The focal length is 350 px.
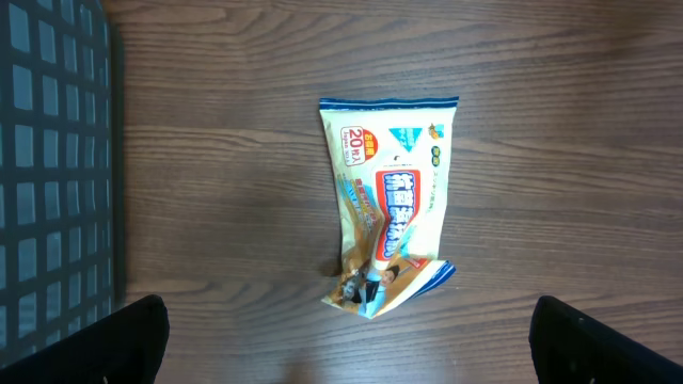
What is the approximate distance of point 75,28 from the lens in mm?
268

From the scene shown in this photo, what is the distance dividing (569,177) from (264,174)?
0.324 metres

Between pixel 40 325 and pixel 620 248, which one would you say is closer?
pixel 40 325

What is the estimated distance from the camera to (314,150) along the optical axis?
361 mm

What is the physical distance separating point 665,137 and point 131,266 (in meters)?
0.585

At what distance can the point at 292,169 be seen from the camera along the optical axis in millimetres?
361

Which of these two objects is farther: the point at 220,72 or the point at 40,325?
the point at 220,72

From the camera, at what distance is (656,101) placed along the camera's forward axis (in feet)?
1.202

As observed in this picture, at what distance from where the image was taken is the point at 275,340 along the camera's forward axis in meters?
0.371

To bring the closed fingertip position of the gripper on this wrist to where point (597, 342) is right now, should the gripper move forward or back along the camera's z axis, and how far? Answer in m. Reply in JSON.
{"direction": "back", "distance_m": 0.026}

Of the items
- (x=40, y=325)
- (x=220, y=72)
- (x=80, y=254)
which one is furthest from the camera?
(x=220, y=72)

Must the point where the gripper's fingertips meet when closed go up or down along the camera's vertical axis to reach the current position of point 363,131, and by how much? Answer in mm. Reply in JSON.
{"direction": "up", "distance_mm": 91}

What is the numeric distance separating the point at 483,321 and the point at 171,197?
359mm

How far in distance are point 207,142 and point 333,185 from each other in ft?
0.451

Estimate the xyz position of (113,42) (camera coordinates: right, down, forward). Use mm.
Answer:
(-222, -146, 333)

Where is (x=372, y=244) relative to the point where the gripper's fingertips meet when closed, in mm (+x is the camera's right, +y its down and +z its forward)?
(30, 16, 236)

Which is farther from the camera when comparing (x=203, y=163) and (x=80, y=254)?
(x=203, y=163)

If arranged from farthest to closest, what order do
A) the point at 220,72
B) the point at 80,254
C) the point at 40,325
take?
the point at 220,72 > the point at 80,254 > the point at 40,325

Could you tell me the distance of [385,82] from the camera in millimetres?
359

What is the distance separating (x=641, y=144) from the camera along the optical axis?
368 millimetres

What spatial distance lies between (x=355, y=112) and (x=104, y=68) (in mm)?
232

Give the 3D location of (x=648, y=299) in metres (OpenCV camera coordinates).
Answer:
(0.337, 0.117, 0.378)

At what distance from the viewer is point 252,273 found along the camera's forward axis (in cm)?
36.6

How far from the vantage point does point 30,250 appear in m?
0.222

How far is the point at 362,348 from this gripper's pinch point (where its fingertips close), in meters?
0.310

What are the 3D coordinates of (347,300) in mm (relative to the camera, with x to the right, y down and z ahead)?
(5, 103, 331)

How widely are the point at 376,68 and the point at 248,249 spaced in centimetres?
23.1
